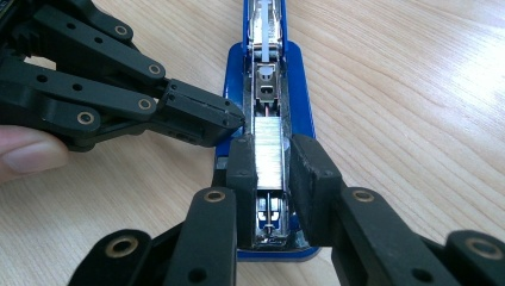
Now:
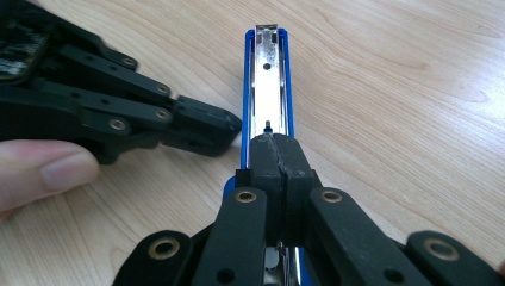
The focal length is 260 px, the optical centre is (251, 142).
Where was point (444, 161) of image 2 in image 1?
[405, 39]
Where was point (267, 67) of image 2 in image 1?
out of view
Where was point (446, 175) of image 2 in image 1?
[405, 48]
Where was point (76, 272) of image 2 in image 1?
hidden
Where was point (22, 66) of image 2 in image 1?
out of view
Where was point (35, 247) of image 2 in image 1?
hidden
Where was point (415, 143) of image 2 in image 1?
[383, 27]
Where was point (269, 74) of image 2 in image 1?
out of view
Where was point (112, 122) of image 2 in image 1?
on the gripper
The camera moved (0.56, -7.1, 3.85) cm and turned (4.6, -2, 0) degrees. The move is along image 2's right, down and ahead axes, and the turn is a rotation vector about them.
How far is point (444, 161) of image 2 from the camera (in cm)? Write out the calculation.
Match in image 1: (405, 39)
Lens distortion: small
Corrected for the turn = (405, 39) rotated by (-4.6, 2, 0) degrees = (413, 61)
Parallax in y = 61 - 161 = -100 px
Pixels from centre = 61 - 142 = -81 px
Depth = (focal length · move down - pixels from centre · move ahead) / parallax = (260 · (-7.1) - (-81) · 3.85) / (-100) = (-1846 - (-311.85)) / (-100) = -1534.15 / (-100) = 15.3 cm
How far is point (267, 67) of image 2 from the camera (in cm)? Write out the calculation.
Match in image 1: out of view, so can't triangulate
Estimated depth ≈ 12.9 cm
